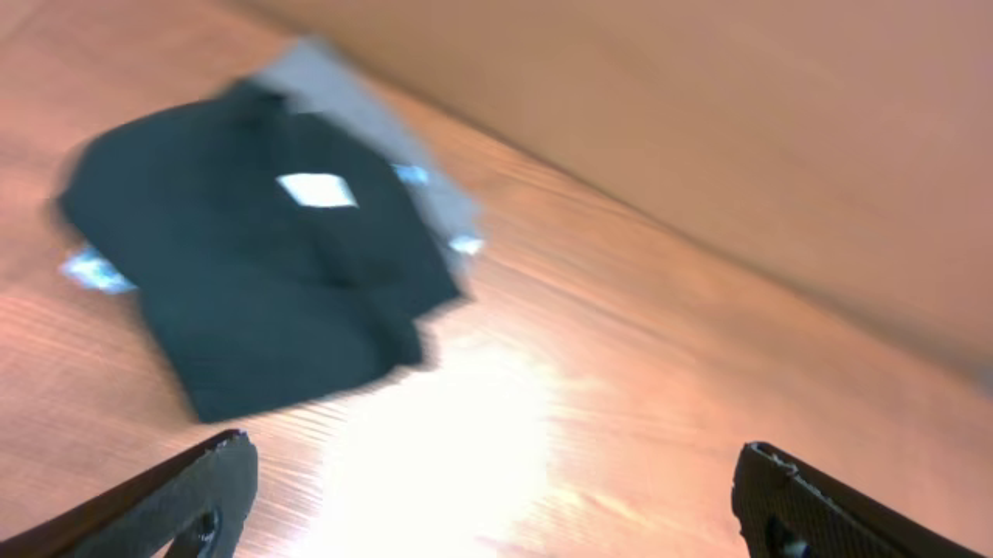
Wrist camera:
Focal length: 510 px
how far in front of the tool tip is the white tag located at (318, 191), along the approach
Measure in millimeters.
269
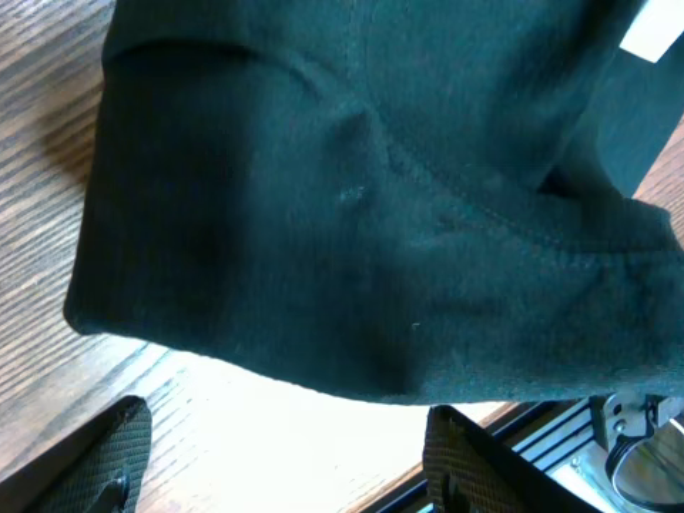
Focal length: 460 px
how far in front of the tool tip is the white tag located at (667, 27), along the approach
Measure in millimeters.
77
